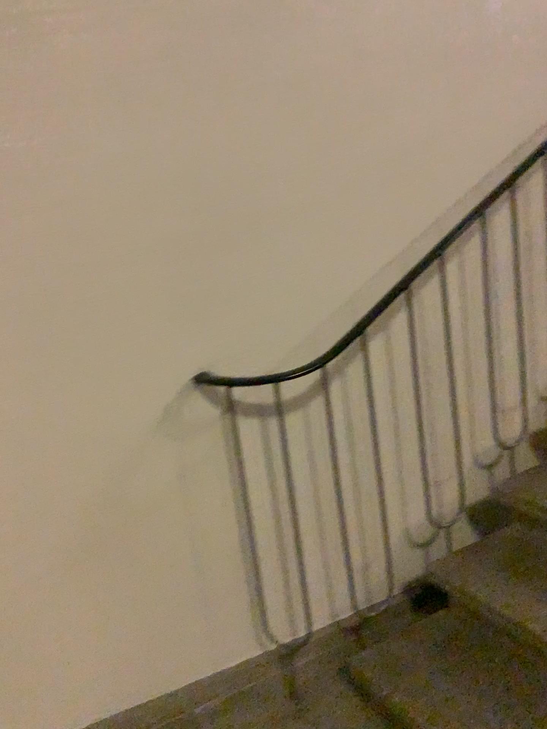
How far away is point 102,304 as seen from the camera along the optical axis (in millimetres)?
1628

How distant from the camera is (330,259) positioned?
6.21 ft

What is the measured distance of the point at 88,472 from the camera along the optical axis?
1.68 meters

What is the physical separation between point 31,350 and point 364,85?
4.10 feet

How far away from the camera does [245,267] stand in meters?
1.78

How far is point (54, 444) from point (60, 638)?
1.86 ft

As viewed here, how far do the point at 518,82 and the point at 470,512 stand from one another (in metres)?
1.55

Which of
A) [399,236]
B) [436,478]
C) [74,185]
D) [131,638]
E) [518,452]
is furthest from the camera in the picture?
[518,452]

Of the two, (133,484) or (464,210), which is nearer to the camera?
(133,484)

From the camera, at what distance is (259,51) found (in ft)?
5.59

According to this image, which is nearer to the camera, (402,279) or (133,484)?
(133,484)

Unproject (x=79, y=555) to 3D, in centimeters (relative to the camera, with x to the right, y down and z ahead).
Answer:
(-54, 56, 170)

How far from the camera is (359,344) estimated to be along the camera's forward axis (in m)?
1.98

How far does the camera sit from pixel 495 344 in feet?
7.17

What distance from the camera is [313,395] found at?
1931mm

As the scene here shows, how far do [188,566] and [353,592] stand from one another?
1.87 feet

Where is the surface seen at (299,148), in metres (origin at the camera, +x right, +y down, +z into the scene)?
(0.08, -0.62, 1.80)

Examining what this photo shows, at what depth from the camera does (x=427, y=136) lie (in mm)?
1971

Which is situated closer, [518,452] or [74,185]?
[74,185]

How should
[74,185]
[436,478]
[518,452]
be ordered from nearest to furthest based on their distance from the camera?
[74,185]
[436,478]
[518,452]

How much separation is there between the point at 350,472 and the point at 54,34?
1.53m

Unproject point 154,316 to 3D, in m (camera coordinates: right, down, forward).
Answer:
(-0.33, -0.11, 1.69)

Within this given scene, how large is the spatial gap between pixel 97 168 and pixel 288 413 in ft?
2.95
